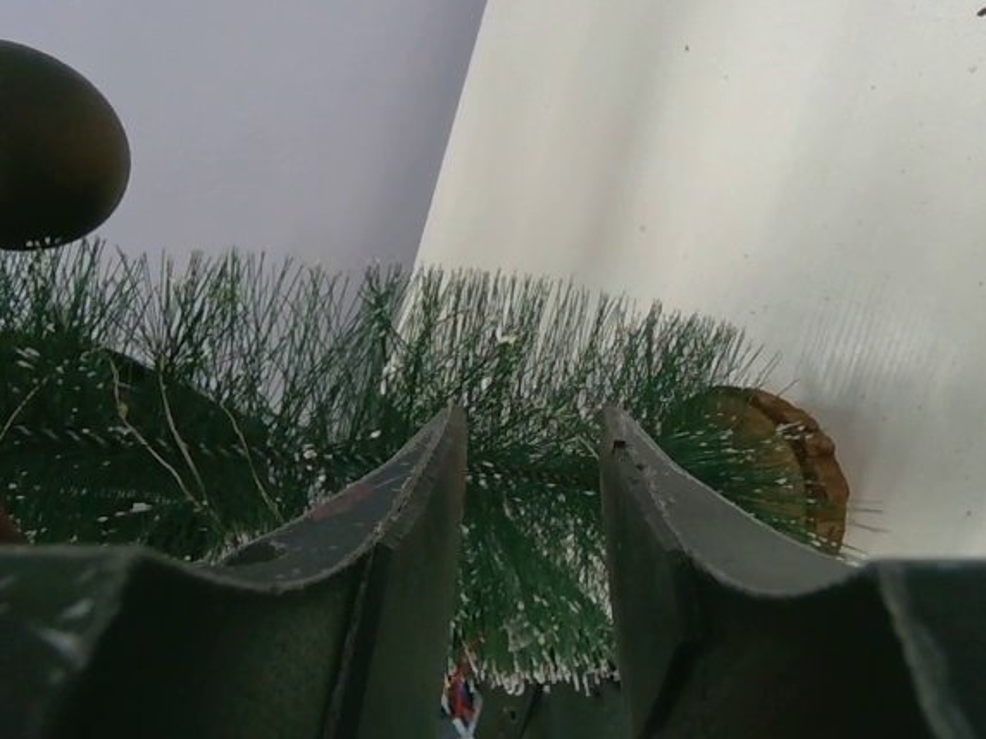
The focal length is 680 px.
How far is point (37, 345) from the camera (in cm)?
16.3
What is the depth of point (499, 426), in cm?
19.0
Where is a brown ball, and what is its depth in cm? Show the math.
Pixel: (62, 136)
Endpoints: (65, 66), (65, 242)
Size in pixels = 242 − 66 = 176 px
Physical size ≈ 3.9 cm
Depth = focal length × physical size / size in pixels = 680 × 3.9 / 176 = 15.1 cm
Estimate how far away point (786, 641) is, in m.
0.046
